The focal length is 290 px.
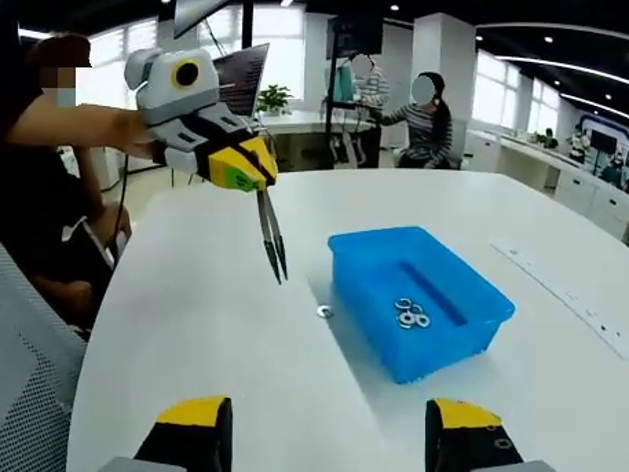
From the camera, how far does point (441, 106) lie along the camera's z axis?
1.730 metres

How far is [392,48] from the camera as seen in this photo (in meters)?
3.852

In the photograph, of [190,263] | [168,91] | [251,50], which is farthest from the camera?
[251,50]

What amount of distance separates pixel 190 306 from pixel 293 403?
0.519ft

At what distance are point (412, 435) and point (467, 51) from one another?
4686mm

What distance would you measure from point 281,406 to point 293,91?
4.420 m

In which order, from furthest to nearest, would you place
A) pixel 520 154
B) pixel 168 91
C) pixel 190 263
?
pixel 520 154 > pixel 190 263 > pixel 168 91

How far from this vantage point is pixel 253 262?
0.361 meters

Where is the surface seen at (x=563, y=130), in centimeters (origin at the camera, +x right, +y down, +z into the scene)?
(558.9, -270.2, 449.4)

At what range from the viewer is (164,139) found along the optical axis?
219mm

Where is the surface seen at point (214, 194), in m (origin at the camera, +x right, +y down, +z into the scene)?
(-0.216, -0.092, 0.597)

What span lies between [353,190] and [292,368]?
0.465m

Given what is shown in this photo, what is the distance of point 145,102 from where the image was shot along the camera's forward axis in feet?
0.693

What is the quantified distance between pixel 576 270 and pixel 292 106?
4289 mm

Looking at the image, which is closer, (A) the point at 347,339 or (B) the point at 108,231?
(A) the point at 347,339

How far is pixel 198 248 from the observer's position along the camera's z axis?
391 mm

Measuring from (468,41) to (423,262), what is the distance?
4.544 metres

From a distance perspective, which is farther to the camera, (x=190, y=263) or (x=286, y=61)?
(x=286, y=61)

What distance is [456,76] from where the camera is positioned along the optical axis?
334.2 centimetres

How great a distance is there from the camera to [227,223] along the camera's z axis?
0.463 metres

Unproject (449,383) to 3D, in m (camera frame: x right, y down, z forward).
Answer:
(0.111, 0.119, 0.197)

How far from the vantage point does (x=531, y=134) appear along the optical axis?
4.107m

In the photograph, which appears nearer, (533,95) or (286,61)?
(286,61)
